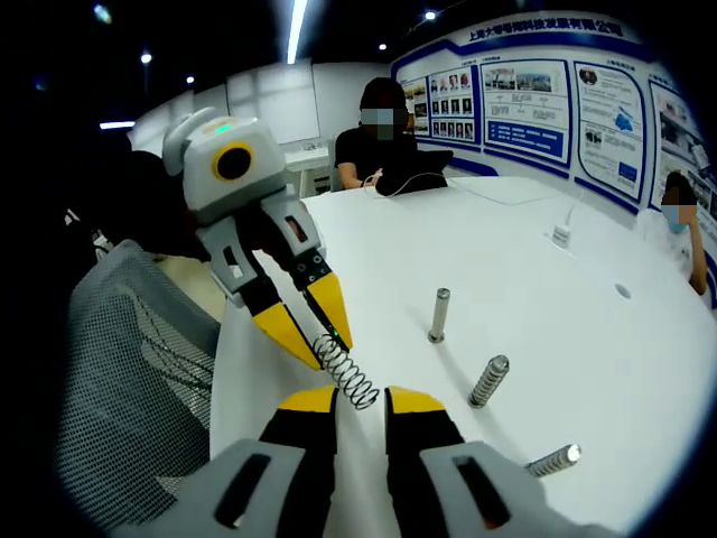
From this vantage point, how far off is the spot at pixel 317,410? 7.6 centimeters
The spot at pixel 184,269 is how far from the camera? 216.9 centimeters
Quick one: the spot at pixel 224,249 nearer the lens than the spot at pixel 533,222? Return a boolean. True
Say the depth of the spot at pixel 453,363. 19.2 centimeters
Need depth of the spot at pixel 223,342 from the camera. 23.1 centimeters
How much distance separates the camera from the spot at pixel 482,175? 251.7 centimeters
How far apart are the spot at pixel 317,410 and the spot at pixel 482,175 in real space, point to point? 317.6 centimeters
